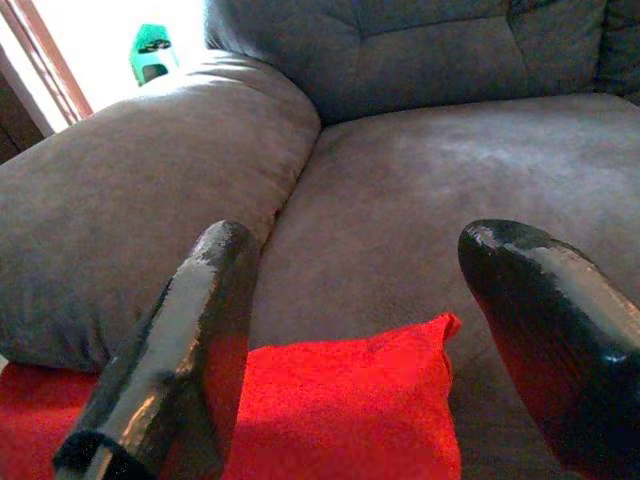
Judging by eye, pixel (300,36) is 642 mm from the camera.
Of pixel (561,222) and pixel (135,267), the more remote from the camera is pixel (561,222).
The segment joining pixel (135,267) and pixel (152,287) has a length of 20 mm.
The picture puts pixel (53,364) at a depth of 311 mm.
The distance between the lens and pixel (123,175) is 356 mm.
